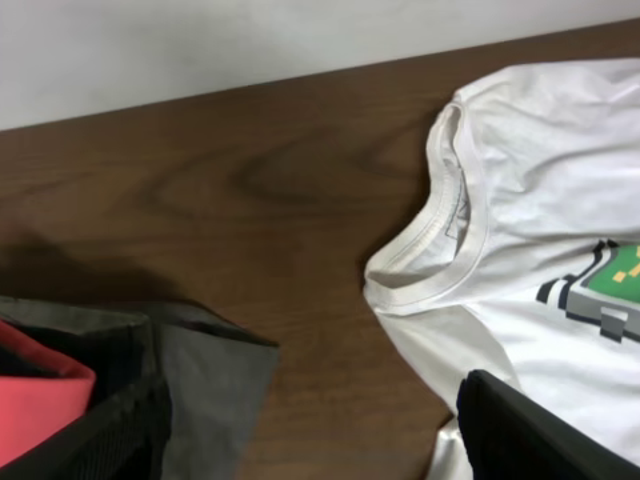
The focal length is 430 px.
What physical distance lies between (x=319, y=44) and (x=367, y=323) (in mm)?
251

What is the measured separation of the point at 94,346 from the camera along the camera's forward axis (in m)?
0.257

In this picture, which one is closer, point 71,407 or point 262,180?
point 71,407

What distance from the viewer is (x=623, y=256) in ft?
1.199

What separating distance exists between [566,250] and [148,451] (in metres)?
0.375

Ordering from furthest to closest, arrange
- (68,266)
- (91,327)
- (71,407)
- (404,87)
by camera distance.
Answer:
(404,87)
(68,266)
(91,327)
(71,407)

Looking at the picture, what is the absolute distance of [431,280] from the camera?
35.8 cm

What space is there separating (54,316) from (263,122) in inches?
9.42

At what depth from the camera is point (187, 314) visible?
1.101ft

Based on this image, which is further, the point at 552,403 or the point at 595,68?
the point at 595,68

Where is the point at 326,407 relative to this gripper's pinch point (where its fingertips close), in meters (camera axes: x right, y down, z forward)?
(0.006, 0.092, 0.230)

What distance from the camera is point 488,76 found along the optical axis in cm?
41.8

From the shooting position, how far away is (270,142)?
1.314 ft

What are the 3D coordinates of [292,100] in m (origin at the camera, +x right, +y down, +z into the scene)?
(-0.027, -0.134, 0.416)

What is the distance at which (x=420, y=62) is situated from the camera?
0.434m

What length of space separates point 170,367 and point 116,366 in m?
0.059

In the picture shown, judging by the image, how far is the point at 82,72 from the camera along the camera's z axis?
1.189 feet

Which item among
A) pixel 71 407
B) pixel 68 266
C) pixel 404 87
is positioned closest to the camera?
pixel 71 407

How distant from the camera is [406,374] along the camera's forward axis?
0.334 metres

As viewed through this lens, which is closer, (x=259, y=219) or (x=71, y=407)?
(x=71, y=407)

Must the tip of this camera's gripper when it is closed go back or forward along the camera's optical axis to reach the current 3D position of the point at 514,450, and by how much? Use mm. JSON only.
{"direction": "back", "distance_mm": 23}

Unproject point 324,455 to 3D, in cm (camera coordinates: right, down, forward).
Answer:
(0.3, 15.7, 31.4)

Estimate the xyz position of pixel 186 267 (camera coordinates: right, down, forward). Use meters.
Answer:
(-0.112, 0.023, 0.359)

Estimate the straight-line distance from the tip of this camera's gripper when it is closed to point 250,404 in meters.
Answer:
0.244

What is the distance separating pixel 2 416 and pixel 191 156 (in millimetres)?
258

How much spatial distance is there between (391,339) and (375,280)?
0.049 metres

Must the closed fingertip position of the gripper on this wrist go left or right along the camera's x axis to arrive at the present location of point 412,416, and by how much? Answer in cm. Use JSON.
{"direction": "right", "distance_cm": 7.1}
